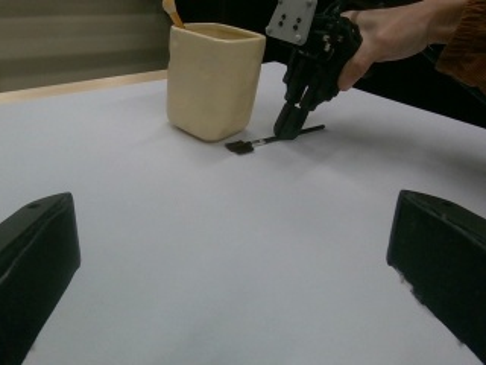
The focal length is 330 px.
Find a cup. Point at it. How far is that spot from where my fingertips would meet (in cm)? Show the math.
Where the fingertips would meet: pixel (229, 204), depth ≈ 11.4 cm
Cup: pixel (213, 79), depth ≈ 32.7 cm
Forward = object depth − fingertip depth = 32.7 − 11.4 = 21.3 cm
Right of the fingertips ≈ 0.3 cm
Down from the fingertips ≈ -11.0 cm
Total distance = √(forward² + right² + down²) = √(21.3² + 0.3² + (-11.0)²) = 24.0 cm
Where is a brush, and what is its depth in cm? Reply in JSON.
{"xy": [254, 145], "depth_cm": 38.0}
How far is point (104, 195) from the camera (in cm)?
27.4
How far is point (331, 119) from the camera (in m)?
0.48
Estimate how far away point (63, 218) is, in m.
0.08
